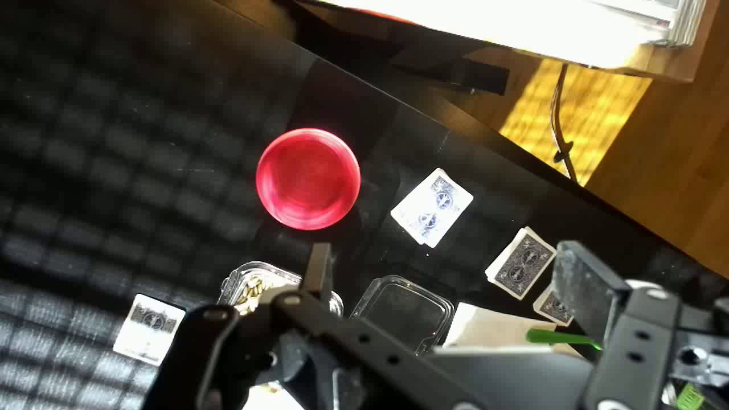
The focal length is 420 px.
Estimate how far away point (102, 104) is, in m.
0.496
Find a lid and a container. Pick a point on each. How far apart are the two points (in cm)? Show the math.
Lid: pixel (404, 311), depth ≈ 59.6 cm
Container: pixel (259, 265), depth ≈ 52.1 cm
Gap across the image ≈ 20.2 cm
Depth gap = 59.6 - 52.1 = 7.5 cm
Total distance = sqrt(gap across the image^2 + depth gap^2) = sqrt(20.2^2 + 7.5^2) = 21.5 cm
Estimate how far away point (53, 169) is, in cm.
50.6
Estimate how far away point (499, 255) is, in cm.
59.2
